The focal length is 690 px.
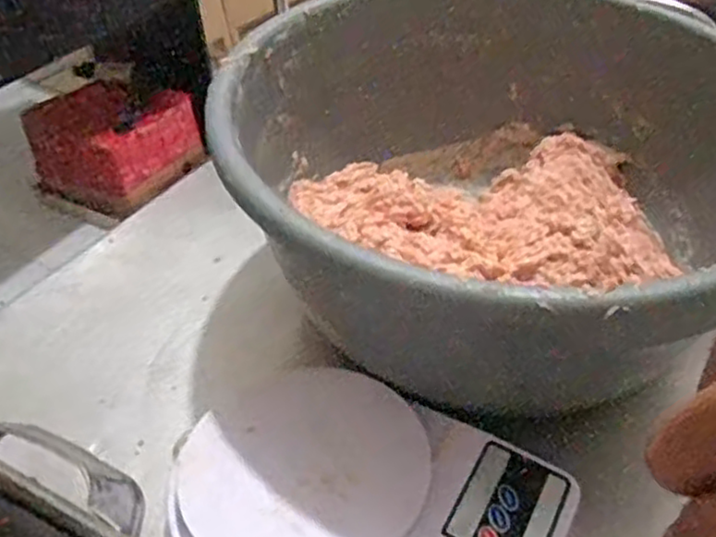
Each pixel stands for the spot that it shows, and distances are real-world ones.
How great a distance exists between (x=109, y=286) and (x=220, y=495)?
23.6 centimetres

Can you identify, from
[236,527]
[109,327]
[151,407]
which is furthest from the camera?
[109,327]

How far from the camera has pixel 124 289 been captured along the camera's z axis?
1.808ft

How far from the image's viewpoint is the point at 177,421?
1.504 ft

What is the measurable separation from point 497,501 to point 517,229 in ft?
0.644

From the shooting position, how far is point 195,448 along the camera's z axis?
0.399 metres

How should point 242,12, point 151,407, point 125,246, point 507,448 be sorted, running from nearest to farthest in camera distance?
1. point 507,448
2. point 151,407
3. point 125,246
4. point 242,12

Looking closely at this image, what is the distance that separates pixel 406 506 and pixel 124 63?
4.781 feet

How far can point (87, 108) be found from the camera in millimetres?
1636

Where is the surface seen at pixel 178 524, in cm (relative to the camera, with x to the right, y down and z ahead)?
(-9.2, 13.4, 36.9)

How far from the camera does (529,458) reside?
399mm

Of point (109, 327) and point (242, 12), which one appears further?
point (242, 12)

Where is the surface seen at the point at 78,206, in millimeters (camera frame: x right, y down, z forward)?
(-651, -142, 1757)

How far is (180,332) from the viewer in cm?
51.6

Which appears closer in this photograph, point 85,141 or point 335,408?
point 335,408

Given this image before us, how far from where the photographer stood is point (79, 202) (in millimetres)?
1740

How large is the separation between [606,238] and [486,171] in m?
0.149

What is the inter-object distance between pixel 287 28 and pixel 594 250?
26.3cm

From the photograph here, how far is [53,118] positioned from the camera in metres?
1.650

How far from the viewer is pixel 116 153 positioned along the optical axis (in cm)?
167.5

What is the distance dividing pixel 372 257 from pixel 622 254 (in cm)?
26.3

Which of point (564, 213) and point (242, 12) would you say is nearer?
point (564, 213)

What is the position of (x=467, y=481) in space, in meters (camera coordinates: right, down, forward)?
(0.063, 0.122, 0.387)
